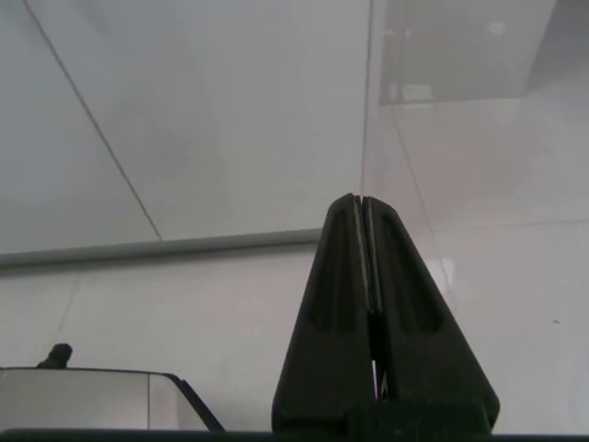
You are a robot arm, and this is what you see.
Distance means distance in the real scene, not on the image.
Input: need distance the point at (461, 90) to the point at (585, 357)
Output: 787 mm.
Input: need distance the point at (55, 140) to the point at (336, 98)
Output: 399 mm.
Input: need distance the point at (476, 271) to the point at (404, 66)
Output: 609 mm.
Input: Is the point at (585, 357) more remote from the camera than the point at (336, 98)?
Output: Yep.
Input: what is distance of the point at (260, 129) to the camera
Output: 578 mm.
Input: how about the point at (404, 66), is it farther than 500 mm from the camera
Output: Yep.
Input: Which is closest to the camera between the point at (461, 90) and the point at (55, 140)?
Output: The point at (55, 140).
